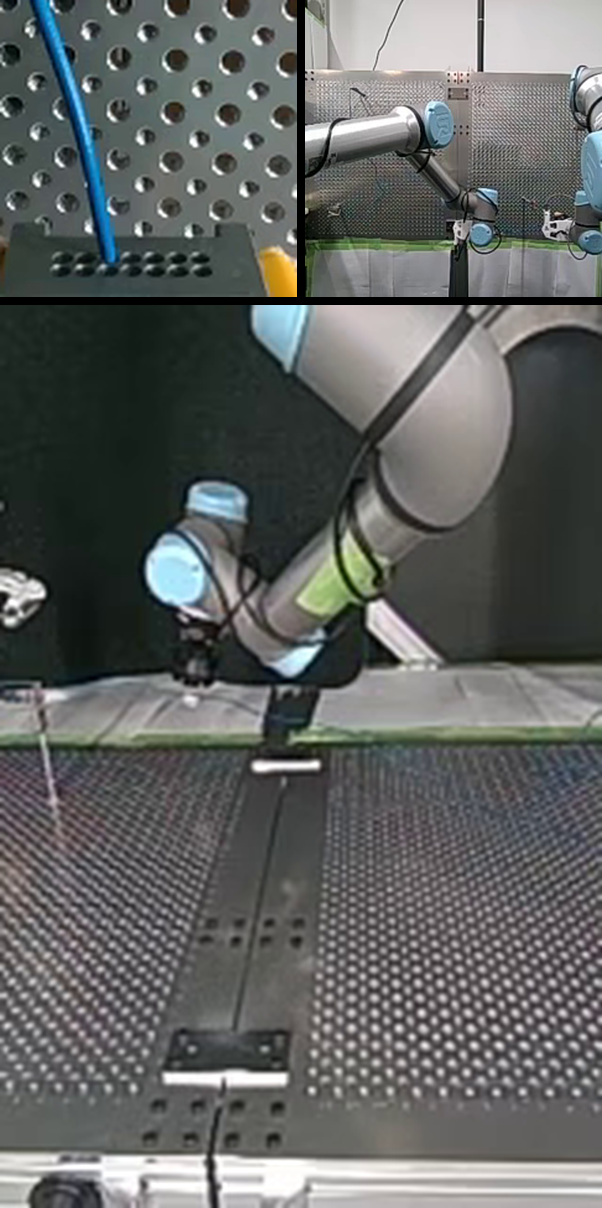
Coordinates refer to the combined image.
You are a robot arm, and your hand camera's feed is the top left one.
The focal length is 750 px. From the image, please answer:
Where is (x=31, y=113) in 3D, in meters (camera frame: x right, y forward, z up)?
(-0.044, 0.278, 0.013)

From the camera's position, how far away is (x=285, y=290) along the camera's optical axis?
121 millimetres

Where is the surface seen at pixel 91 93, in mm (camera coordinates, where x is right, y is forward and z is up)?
(-21, 274, 20)

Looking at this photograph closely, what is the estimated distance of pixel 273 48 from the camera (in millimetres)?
264

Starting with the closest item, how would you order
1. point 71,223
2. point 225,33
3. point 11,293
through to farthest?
point 11,293 → point 225,33 → point 71,223

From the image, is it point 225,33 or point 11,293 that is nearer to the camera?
point 11,293

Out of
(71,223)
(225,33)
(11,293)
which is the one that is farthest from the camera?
(71,223)

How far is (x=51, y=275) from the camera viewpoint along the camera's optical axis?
0.12 meters

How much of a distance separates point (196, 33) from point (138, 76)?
0.084 feet

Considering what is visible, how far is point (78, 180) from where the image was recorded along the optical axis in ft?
0.95

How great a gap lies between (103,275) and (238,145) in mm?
171

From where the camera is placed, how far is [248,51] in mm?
265

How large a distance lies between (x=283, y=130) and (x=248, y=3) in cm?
4.9

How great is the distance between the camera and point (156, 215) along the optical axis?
29.4 cm

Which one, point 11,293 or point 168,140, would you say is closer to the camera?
point 11,293

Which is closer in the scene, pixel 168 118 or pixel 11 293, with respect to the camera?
pixel 11 293

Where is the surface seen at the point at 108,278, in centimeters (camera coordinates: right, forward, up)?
(-0.6, 11.5, -2.0)

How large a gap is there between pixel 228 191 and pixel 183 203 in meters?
0.02

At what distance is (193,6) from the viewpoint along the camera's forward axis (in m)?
0.26

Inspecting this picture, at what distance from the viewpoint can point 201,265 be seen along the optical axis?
4.65 inches

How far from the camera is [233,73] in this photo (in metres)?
0.27

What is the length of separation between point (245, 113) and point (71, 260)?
0.17 metres
